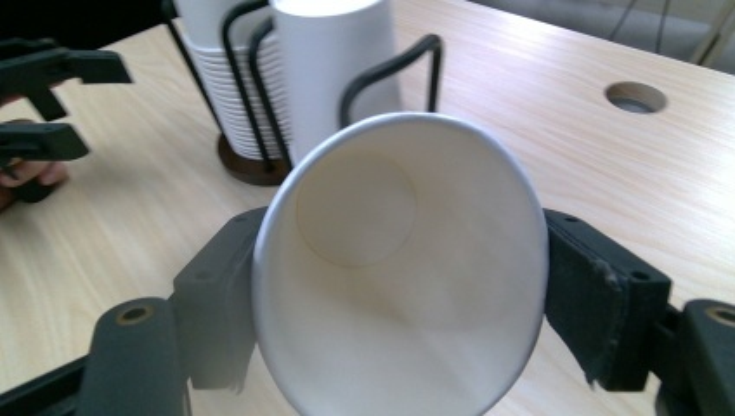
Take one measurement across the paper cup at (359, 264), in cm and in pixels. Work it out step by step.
True span ≈ 6.4 cm
Opposite edges: (253, 264), (546, 264)
Span in the image = 546 - 253 = 293 px
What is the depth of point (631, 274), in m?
0.066
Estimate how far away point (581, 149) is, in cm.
29.6
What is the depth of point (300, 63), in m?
0.170
